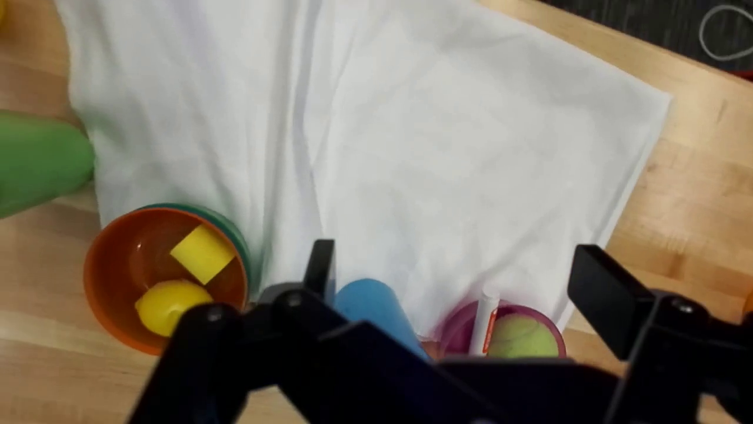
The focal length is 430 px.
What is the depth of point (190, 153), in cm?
35.8
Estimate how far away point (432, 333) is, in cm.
42.7
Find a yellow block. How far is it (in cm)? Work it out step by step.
Position in the image: (203, 254)
Opposite edges: (186, 235), (221, 271)
Span in the image = √((221 − 186)² + (271 − 235)²) = 50 px
Real span ≈ 3.7 cm
Depth = focal length × real span ÷ span in the image = 430 × 3.7 ÷ 50 = 31.8 cm
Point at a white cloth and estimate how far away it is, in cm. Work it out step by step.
Position in the image: (488, 153)
Opposite edges: (95, 169), (642, 169)
Span in the image = 642 − 95 = 547 px
Real span ≈ 50.0 cm
Depth = focal length × real span ÷ span in the image = 430 × 50.0 ÷ 547 = 39.3 cm
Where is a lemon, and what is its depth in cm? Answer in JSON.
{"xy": [167, 307], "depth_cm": 32.2}
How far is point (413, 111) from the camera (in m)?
0.39
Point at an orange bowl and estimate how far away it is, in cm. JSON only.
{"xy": [126, 254], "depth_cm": 34.1}
